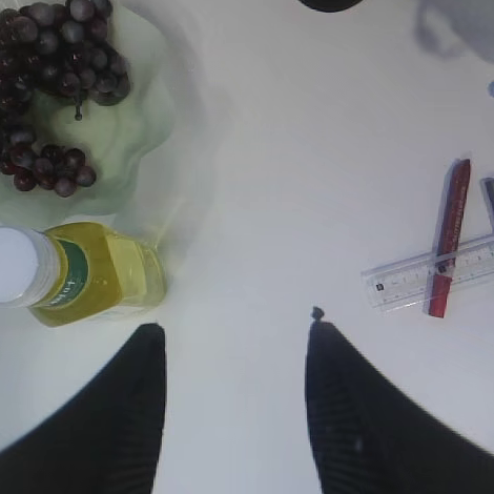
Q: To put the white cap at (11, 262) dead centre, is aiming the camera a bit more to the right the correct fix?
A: No.
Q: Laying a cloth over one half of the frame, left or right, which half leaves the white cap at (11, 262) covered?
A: Left.
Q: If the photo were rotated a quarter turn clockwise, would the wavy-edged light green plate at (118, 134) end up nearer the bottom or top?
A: Top.
